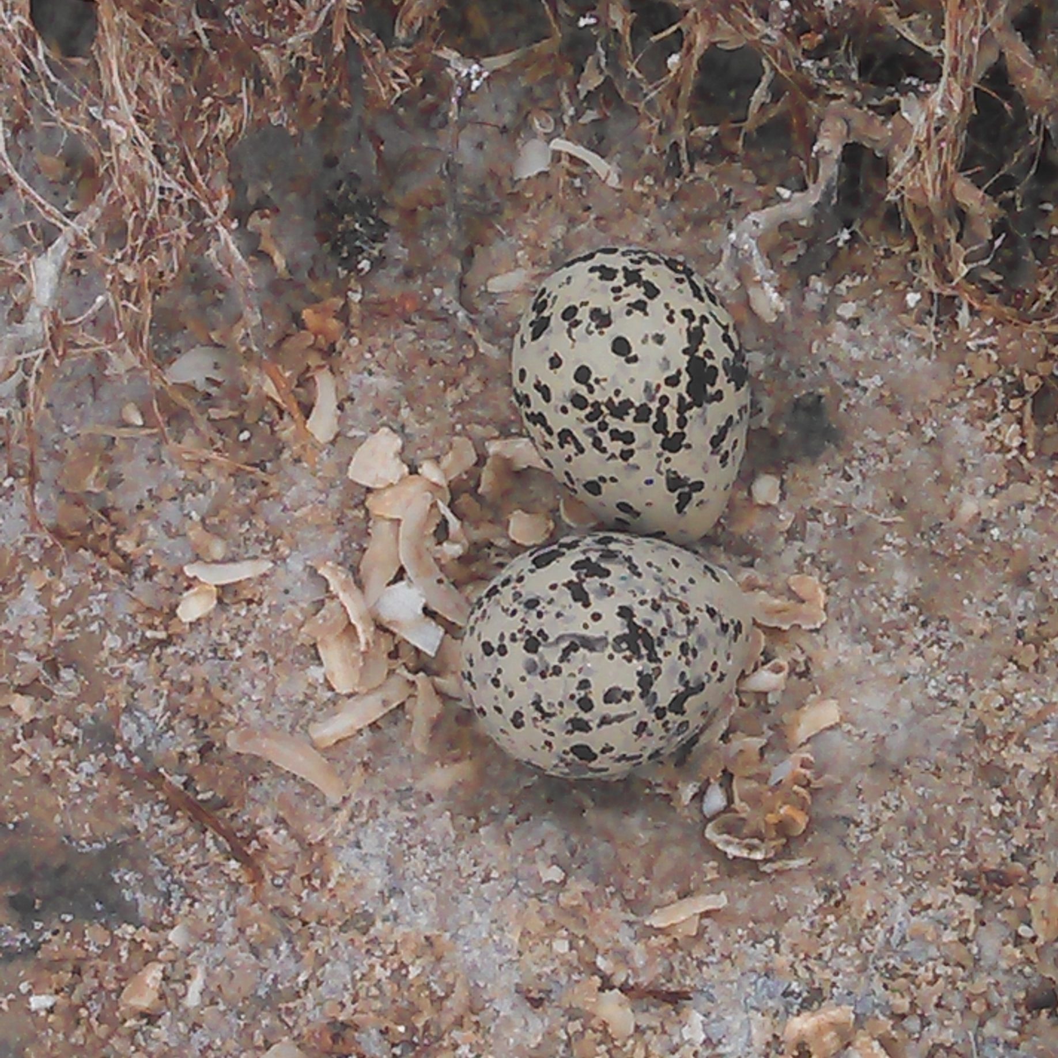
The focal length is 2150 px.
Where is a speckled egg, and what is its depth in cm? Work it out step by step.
Pixel: (635, 389)
Endpoints: (586, 254), (688, 540)
Apparent size = √((688 - 586)² + (540 - 254)²) = 304 px
Physical size ≈ 3.2 cm
Distance = focal length · physical size / apparent size = 2150 · 3.2 / 304 = 22.6 cm
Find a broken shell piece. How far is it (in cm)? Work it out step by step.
Pixel: (426, 563)
Endpoints: (408, 506), (456, 623)
Apparent size = √((456 - 408)² + (623 - 506)²) = 126 px
Physical size ≈ 1.4 cm
Distance = focal length · physical size / apparent size = 2150 · 1.4 / 126 = 23.9 cm
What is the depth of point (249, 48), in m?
0.23
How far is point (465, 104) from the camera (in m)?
0.25
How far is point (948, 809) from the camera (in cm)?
23.4
